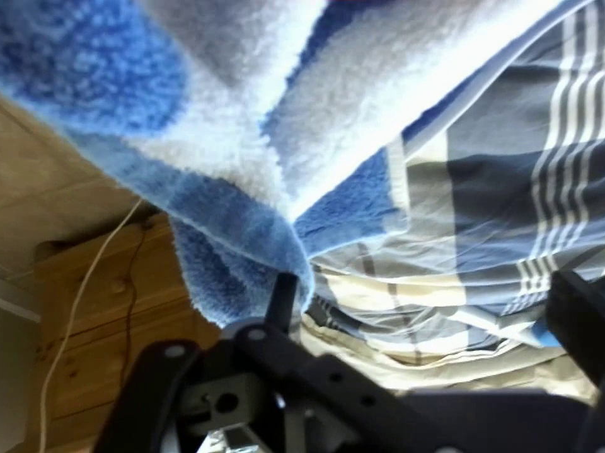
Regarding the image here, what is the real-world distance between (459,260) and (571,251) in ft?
0.410

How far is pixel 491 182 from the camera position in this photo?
0.990 feet

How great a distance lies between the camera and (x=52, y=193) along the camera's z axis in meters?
1.270

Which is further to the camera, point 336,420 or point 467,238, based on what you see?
point 467,238

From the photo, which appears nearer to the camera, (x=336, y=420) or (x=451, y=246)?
(x=336, y=420)

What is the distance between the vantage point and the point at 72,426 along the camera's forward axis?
1.067 m

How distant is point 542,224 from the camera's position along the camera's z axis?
342 mm

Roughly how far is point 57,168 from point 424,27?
4.056 ft

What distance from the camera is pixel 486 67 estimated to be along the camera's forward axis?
17.4 centimetres

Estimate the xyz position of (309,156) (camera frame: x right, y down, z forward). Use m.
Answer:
(0.002, -0.024, 0.162)

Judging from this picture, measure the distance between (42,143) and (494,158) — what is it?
1.121 meters

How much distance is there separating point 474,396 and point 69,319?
1.325 meters

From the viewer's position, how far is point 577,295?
133mm

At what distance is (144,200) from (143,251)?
0.149 m

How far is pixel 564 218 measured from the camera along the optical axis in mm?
337

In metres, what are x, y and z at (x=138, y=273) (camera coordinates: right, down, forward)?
(-0.421, 0.122, 1.235)

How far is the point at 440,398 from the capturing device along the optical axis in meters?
0.094

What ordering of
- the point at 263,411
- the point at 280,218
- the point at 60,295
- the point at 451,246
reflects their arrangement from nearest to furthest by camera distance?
the point at 263,411 → the point at 280,218 → the point at 451,246 → the point at 60,295

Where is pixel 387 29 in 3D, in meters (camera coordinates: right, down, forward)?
(0.027, -0.063, 0.145)

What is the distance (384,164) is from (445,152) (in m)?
0.083

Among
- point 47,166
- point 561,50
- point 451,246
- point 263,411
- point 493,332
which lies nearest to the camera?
point 263,411

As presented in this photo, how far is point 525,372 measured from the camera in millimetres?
794

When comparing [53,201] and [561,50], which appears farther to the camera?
[53,201]
